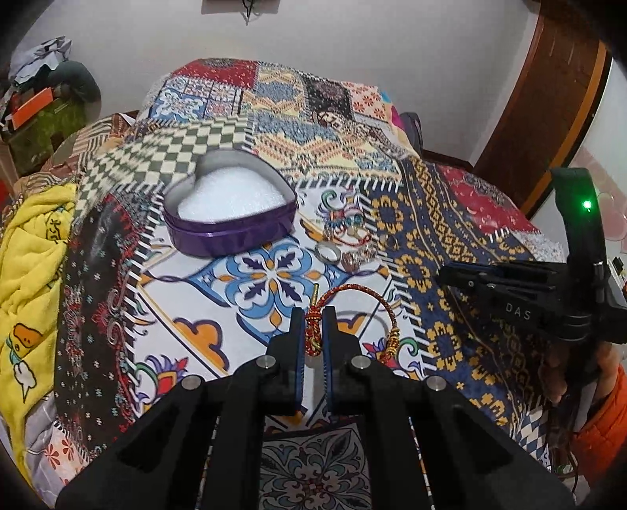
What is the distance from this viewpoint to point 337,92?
609 millimetres

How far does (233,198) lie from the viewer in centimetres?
17.8

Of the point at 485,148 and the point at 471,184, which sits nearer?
the point at 471,184

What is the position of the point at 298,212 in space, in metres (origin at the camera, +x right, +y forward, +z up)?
(-0.014, 0.221, 0.039)

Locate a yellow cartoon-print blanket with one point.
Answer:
(29, 252)

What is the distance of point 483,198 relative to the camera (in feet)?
0.896

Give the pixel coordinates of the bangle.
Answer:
(356,311)

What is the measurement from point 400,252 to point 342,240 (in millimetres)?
60

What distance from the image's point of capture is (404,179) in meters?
0.266

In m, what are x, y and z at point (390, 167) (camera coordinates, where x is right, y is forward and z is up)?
(0.090, 0.262, 0.103)

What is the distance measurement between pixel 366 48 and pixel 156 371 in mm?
1639

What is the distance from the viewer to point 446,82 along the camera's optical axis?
121.4 centimetres

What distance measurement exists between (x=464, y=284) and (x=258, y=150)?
0.790ft

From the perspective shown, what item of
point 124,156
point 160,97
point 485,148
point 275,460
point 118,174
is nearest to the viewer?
point 275,460

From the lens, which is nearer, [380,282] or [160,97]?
[380,282]

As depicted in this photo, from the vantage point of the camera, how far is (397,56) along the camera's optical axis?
1070 millimetres

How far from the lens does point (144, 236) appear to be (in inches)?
6.39

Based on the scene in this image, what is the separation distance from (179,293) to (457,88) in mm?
2038

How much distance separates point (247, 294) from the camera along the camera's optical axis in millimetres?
151
